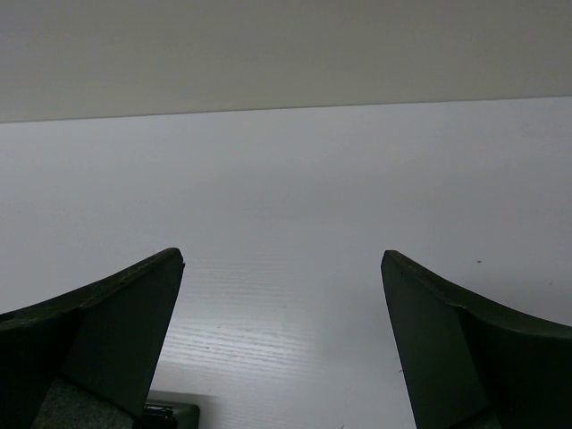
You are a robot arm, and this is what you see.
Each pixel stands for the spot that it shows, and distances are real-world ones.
Going straight from the spot at (117, 212) to the spot at (48, 176) covers 12.7 centimeters.
A straight line from the spot at (192, 307) to the spot at (316, 324) would be 13.7 centimeters long.
Measured from the camera, the spot at (48, 176) is 47.1 centimeters away.
The scene depth at the spot at (335, 150) is 40.9 centimeters.
From where the picture was taken, the spot at (117, 212) is about 43.6 centimeters away.
The photo places the spot at (207, 371) at a depth of 36.0 centimeters.
The spot at (427, 237) appears at a camera distance of 36.2 centimeters.
